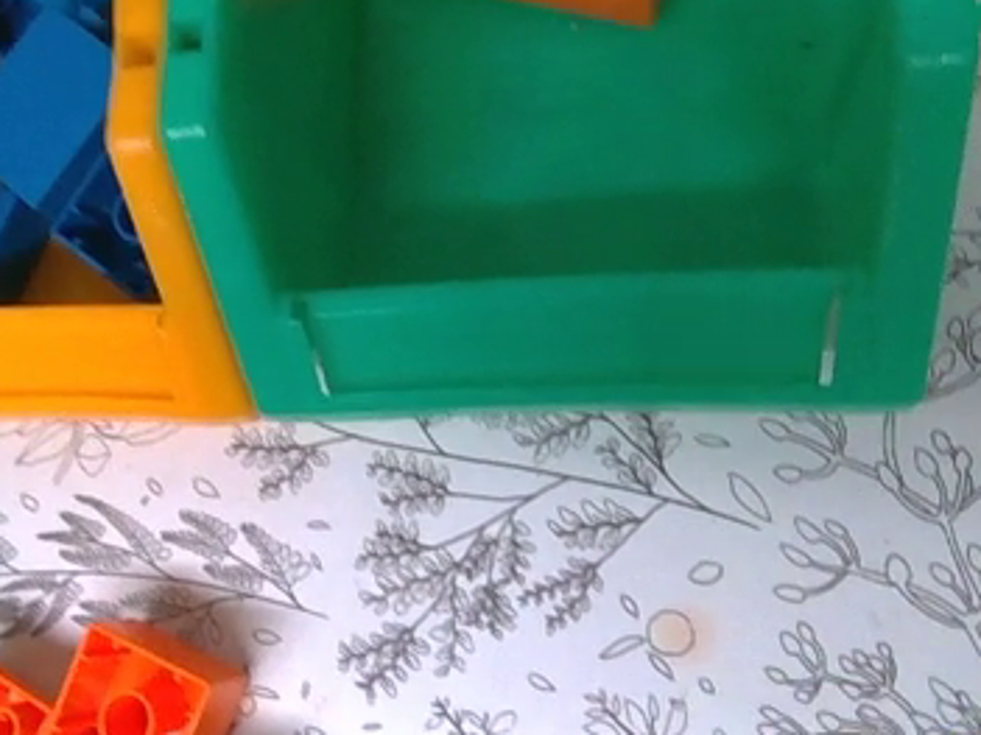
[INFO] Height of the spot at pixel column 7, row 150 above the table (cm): 3.6
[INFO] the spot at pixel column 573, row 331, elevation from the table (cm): 4.1
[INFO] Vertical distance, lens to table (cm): 23.0
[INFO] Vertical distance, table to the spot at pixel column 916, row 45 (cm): 7.8
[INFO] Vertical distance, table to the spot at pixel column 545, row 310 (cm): 4.5
